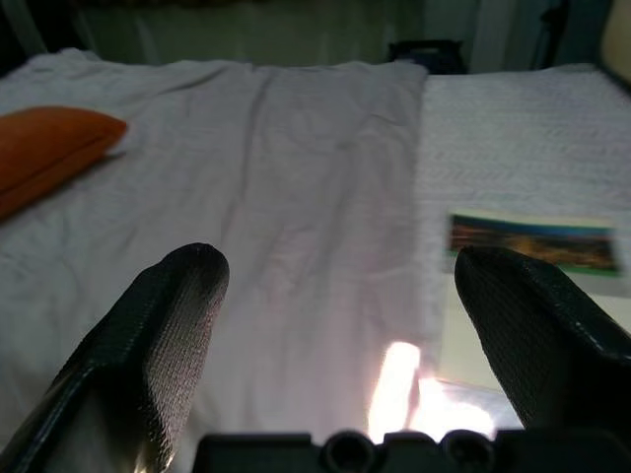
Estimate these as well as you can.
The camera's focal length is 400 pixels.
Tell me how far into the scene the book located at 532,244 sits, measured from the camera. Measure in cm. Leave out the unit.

53

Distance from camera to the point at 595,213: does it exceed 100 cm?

No.

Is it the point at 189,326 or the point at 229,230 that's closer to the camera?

point at 189,326

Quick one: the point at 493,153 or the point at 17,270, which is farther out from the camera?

point at 493,153

